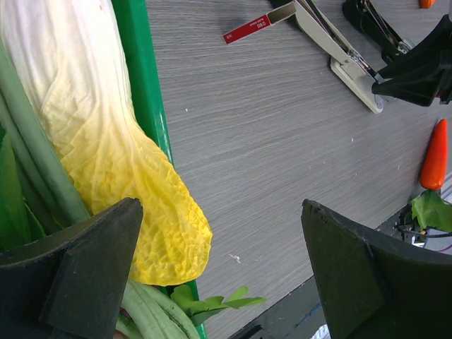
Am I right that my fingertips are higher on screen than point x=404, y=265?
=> yes
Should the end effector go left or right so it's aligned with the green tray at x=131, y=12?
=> left
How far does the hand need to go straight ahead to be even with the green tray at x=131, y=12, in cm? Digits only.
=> 12.0
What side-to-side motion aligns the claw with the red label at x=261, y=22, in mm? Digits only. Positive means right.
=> +37
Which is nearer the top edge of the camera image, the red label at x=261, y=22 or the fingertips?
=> the red label at x=261, y=22
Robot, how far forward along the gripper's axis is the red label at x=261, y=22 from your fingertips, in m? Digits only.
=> 0.182
